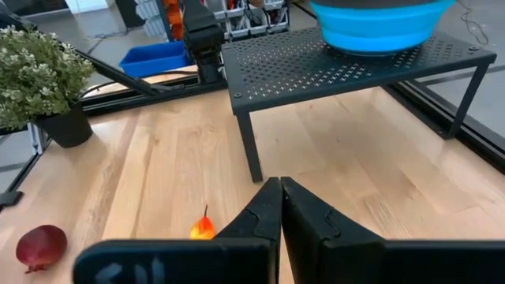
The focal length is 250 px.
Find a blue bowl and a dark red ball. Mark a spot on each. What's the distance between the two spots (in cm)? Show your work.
Blue bowl: at (379, 23), depth ≈ 28.6 cm
Dark red ball: at (41, 248), depth ≈ 29.9 cm
Offset across the image ≈ 47.4 cm
Depth offset = 29.9 - 28.6 = 1.3 cm
Total distance = √(offset across the image² + depth offset²) = √(47.4² + 1.3²) = 47.4 cm
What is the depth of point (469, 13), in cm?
301.8
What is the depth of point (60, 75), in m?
0.428
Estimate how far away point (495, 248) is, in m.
0.033
